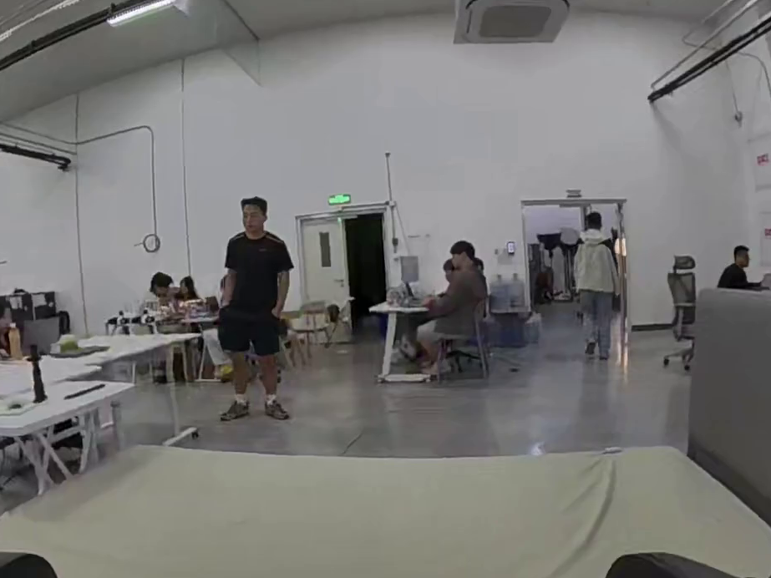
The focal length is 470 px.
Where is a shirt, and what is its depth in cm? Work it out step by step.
Position in the image: (256, 261)
Edges: (259, 238), (259, 313)
Size in pixels = 313 - 238 = 75 px
Real size ≈ 57.8 cm
Distance = focal length * real size / size in pixels = 470 * 57.8 / 75 = 362.2 cm
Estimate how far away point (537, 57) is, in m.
6.268
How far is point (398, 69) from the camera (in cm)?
677.4
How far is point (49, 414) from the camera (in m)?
1.287
